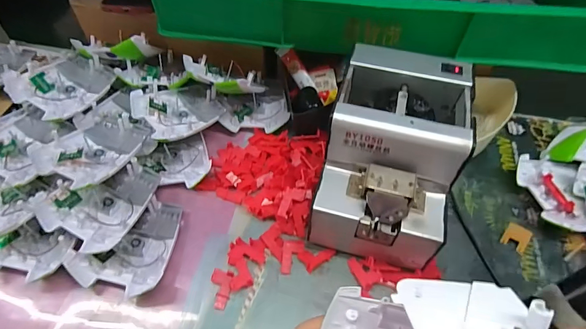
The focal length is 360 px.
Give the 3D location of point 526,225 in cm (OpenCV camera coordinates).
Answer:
(27.2, 7.1, 41.7)

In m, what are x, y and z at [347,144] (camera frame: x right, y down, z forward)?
(0.051, -0.019, 0.337)

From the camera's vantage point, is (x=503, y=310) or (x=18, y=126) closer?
(x=503, y=310)

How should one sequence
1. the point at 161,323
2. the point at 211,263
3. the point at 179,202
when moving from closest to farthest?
the point at 161,323 < the point at 211,263 < the point at 179,202

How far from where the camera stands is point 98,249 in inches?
14.06

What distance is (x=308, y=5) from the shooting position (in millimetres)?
399

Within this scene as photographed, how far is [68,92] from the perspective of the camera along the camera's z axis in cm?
45.8

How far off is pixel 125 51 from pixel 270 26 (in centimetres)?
20.3

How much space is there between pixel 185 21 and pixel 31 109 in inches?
8.82

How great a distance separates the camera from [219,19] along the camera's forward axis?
1.454 feet

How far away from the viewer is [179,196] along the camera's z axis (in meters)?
0.434

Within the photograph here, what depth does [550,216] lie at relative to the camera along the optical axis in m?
0.405

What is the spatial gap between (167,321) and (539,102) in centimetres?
67.3

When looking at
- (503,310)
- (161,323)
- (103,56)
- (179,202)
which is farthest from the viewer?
(103,56)

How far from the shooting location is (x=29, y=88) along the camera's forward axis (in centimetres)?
44.0

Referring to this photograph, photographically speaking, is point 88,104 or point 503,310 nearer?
point 503,310

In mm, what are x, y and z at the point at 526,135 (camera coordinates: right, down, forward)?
(327, -40, 500)

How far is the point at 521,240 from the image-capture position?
0.396m

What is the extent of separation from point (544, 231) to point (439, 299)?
290 mm

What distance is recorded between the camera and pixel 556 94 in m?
0.606

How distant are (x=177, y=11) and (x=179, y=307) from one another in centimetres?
34.2

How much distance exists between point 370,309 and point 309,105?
0.273 m

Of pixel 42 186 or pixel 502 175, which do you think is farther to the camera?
pixel 502 175
